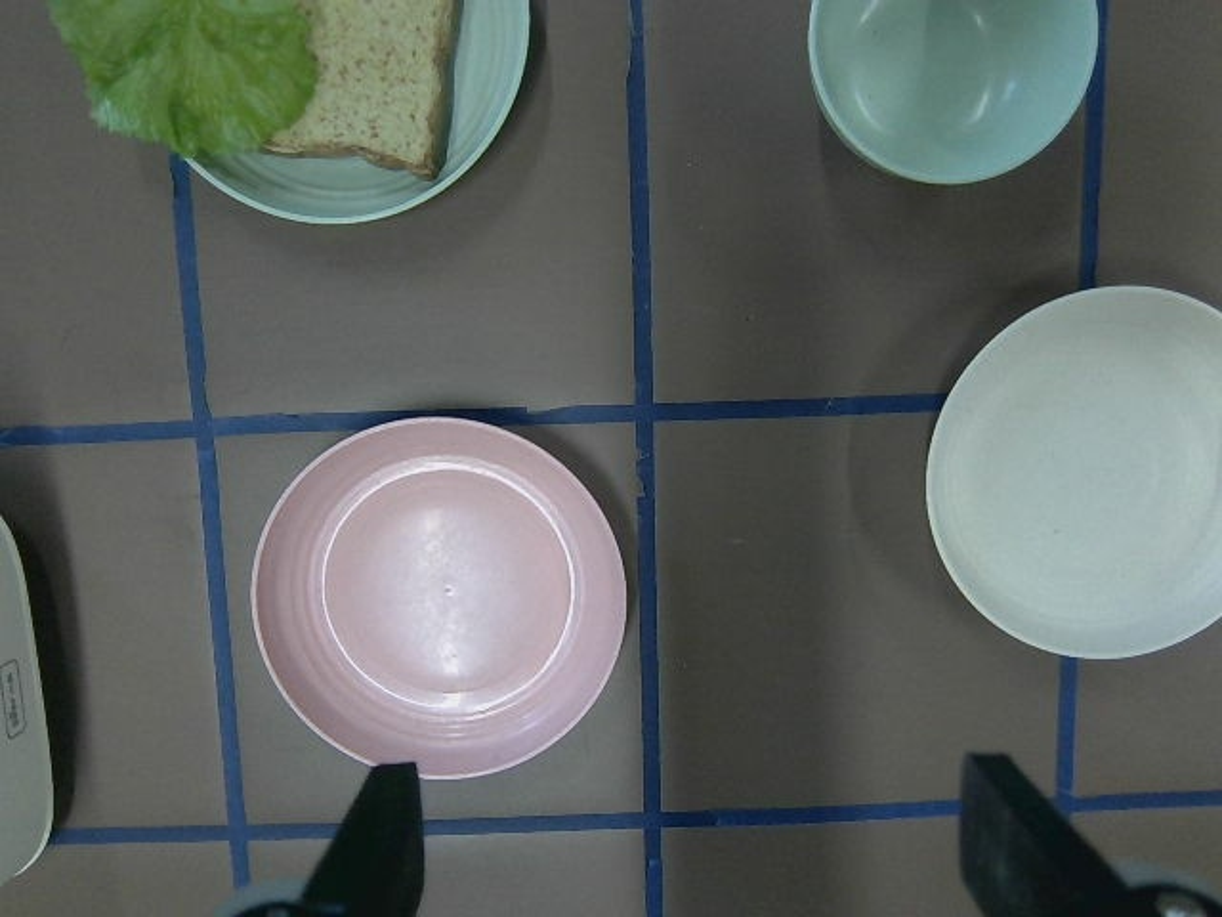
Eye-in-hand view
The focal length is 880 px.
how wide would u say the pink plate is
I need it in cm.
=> 20.7 centimeters
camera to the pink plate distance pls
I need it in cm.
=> 50.0 centimeters
